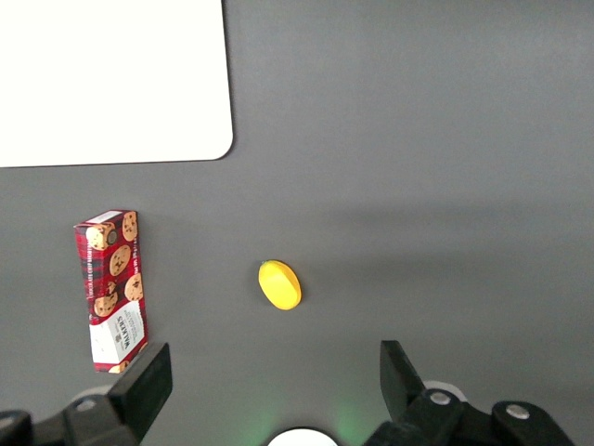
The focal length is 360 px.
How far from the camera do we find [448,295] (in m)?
0.57

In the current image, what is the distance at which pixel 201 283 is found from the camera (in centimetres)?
58.3

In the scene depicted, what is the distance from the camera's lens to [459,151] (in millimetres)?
510

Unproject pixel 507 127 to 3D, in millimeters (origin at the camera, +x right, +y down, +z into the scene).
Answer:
(289, -139, 499)

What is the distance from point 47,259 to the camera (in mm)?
578

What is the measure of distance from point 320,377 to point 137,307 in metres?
0.33

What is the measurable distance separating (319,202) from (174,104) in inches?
9.77

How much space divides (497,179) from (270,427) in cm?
57.0

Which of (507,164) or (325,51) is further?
(507,164)

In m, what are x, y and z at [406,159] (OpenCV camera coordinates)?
(0.152, -0.098, 0.515)

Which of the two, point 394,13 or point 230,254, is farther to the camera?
point 230,254

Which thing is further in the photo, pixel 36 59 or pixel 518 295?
pixel 518 295

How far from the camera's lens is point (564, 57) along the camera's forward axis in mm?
471

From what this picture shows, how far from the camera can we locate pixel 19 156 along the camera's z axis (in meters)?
0.53

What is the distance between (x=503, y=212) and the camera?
0.53 metres

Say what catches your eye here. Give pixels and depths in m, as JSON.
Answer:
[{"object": "box", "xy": [111, 287], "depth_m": 0.519}]

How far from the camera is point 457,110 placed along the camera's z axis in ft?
1.62

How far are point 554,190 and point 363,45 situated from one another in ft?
1.13
